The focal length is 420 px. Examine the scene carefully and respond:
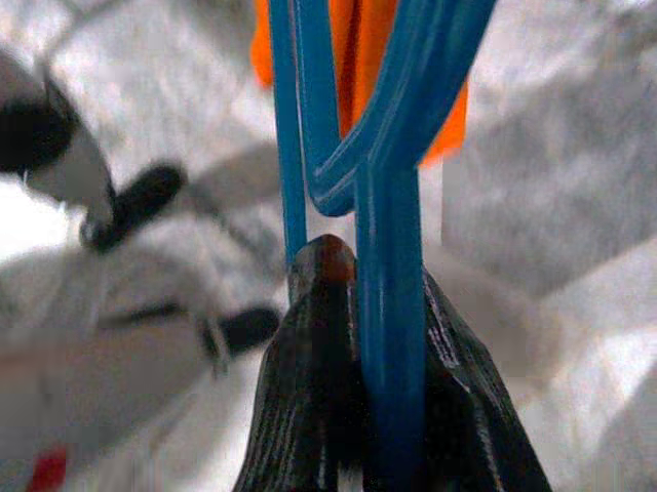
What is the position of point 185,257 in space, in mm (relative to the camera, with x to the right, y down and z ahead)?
(-236, 26, 676)

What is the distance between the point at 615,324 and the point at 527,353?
0.161m

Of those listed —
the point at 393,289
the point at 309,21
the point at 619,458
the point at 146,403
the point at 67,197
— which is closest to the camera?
the point at 393,289

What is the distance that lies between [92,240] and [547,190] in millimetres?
761

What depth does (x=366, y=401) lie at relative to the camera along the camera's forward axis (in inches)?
2.36

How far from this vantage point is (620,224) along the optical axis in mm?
719

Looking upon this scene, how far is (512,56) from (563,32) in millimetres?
110

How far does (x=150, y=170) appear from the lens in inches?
26.73

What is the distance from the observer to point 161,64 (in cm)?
72.1

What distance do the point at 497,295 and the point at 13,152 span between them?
0.668 meters

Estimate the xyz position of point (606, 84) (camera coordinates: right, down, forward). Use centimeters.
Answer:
(50.2, -28.6, 75.5)

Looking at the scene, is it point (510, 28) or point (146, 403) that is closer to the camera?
point (146, 403)

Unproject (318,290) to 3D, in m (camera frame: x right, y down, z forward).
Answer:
(-0.002, 0.009, 0.074)

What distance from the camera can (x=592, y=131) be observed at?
741 millimetres

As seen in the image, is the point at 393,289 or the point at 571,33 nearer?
the point at 393,289

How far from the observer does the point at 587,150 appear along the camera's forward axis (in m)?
0.735

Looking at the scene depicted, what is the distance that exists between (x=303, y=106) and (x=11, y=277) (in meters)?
0.757

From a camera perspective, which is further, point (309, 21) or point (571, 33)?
point (571, 33)

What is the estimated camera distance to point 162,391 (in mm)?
267

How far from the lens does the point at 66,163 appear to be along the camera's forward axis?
0.389 metres

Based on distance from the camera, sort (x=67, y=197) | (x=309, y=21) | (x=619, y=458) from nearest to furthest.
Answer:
1. (x=309, y=21)
2. (x=67, y=197)
3. (x=619, y=458)

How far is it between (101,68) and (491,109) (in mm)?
688

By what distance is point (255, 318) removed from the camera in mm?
641
